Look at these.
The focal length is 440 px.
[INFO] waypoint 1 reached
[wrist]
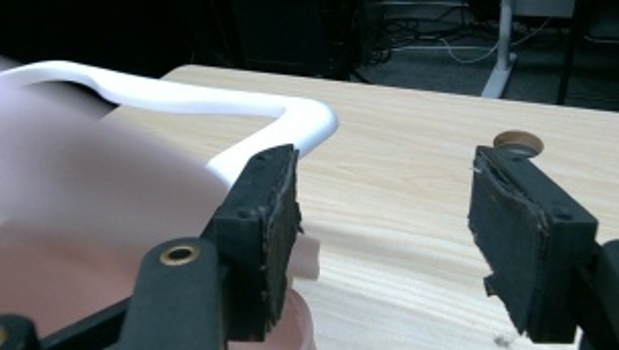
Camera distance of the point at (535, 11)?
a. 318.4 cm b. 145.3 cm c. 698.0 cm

b.

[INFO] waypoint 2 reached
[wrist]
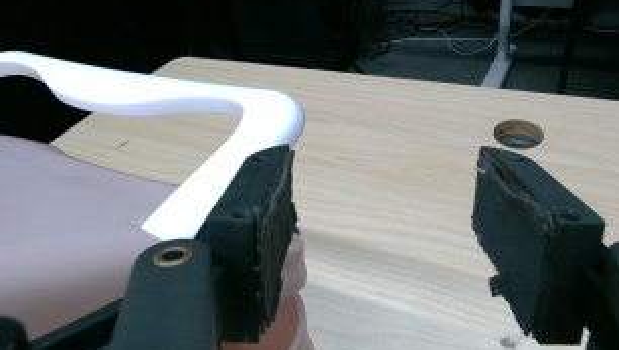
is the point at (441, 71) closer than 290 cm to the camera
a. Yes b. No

a.

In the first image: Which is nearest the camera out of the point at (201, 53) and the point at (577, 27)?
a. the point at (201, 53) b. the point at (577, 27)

b.

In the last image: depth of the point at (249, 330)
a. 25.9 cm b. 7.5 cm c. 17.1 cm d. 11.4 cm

b.

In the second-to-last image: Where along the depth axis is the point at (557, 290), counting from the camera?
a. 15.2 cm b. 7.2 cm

b.

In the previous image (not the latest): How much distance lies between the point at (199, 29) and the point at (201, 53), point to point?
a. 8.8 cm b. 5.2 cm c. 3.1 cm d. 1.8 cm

a.

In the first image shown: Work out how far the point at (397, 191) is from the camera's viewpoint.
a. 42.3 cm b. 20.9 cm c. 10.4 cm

a.

